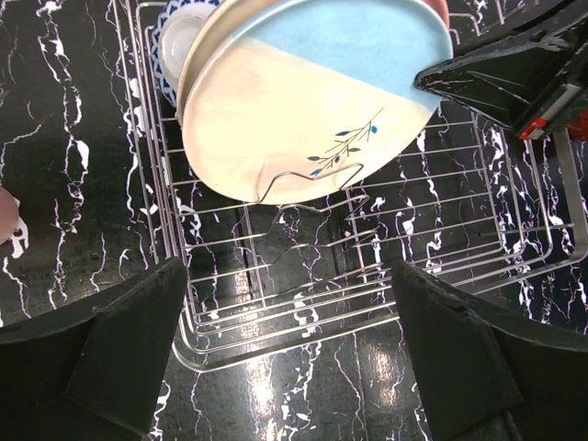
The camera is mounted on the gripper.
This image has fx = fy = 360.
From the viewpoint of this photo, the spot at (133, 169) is 13 in away.
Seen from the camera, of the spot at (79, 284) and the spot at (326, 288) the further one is the spot at (326, 288).
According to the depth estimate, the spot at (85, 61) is 13 in from the camera.
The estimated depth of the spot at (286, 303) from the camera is 14 in.
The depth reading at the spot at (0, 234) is 11 in.
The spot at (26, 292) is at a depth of 12 in.
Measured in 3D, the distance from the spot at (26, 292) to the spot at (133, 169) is 5 in.
